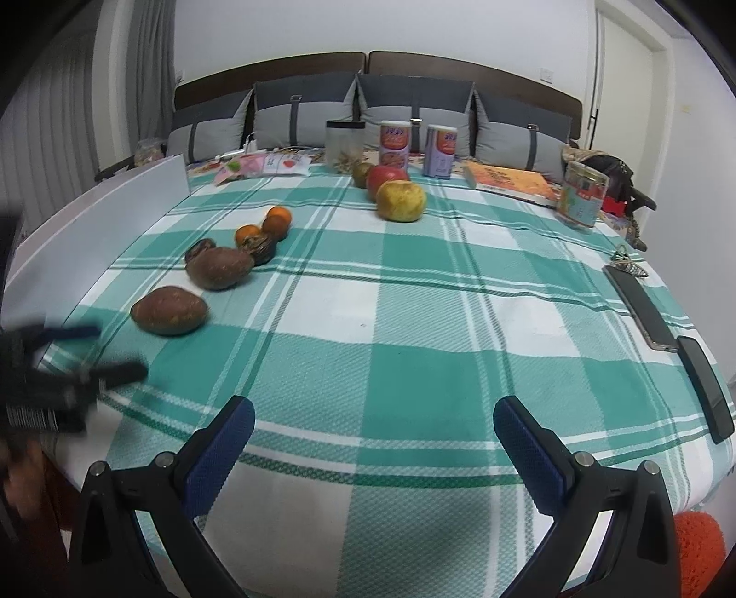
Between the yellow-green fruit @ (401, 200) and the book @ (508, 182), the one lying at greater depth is the book.
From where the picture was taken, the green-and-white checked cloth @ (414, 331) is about 211 mm away.
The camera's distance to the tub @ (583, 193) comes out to 375 mm.
